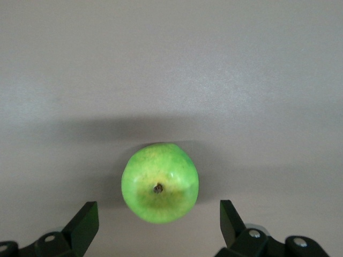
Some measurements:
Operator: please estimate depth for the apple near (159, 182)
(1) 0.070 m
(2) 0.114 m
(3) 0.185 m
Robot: (3)
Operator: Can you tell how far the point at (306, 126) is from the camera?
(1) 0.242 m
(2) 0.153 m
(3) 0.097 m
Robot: (1)
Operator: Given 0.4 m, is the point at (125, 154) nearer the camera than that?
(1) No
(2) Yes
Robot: (2)
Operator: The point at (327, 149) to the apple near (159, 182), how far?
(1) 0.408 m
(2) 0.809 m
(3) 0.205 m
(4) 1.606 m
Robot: (3)
